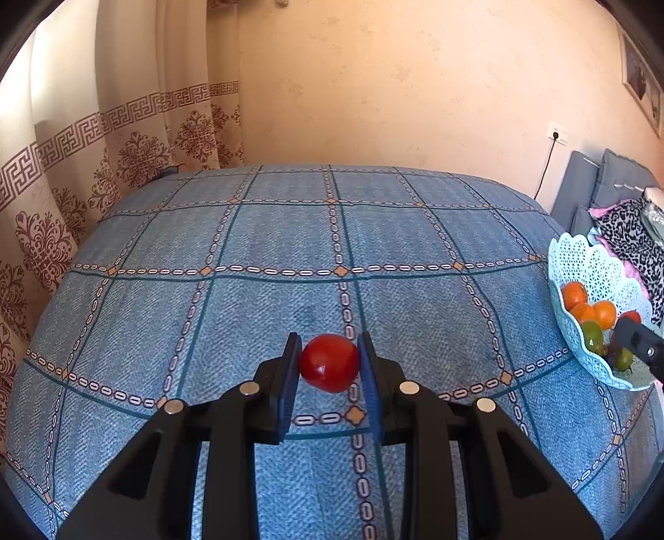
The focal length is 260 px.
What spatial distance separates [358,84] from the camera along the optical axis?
0.771 metres

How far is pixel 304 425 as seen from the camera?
0.137 meters

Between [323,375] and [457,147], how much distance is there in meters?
1.158

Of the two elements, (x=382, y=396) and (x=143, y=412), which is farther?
(x=143, y=412)

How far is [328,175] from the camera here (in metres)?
0.403

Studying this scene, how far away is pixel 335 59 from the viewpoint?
2.291ft

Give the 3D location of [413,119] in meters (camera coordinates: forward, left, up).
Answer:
(0.855, -0.341, 0.629)

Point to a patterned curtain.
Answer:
(83,175)

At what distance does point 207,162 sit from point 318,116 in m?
0.502

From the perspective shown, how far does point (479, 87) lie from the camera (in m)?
0.715

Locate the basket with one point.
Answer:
[589, 258]

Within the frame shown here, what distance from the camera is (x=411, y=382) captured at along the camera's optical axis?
80 millimetres

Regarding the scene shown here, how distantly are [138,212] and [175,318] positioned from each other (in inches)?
9.12

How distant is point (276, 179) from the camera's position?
0.380 m

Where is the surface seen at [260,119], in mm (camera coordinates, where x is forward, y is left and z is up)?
(856, 274, 617)

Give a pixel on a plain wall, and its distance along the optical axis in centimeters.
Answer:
(394, 83), 75.9 centimeters

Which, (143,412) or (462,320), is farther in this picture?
(462,320)

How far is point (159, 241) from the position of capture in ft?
0.808

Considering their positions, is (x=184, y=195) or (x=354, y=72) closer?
(x=184, y=195)

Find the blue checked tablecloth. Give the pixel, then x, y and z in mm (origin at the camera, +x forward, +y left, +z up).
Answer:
(270,249), at (248, 59, 25)

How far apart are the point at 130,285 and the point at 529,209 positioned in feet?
2.001

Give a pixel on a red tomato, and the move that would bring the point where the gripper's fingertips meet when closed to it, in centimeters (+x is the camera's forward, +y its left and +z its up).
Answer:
(329, 364), offset (-2.4, 0.0, -0.4)
